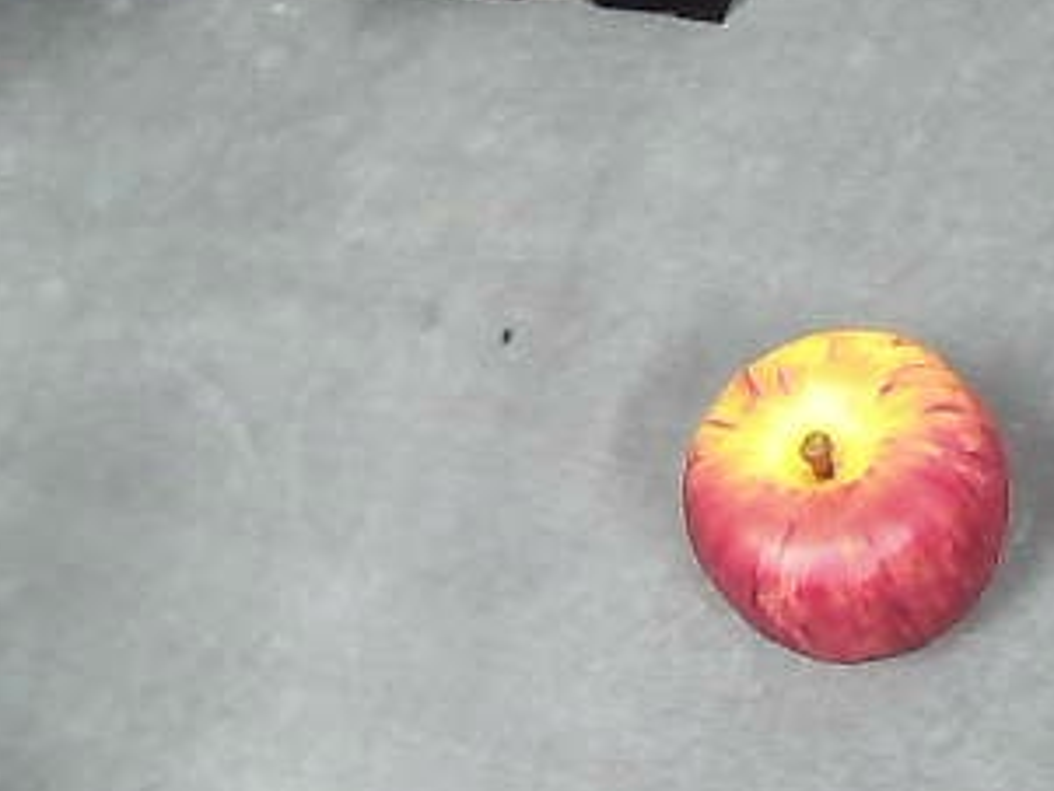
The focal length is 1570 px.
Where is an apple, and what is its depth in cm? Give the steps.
Location: (845, 495)
Endpoints: (732, 377), (967, 612)
Apparent size = sqrt((967 - 732)^2 + (612 - 377)^2) = 332 px
Real size: about 7.3 cm
Depth = focal length * real size / apparent size = 1570 * 7.3 / 332 = 34.5 cm
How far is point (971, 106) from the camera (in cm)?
43.7
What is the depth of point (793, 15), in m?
0.466
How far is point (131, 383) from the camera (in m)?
0.481
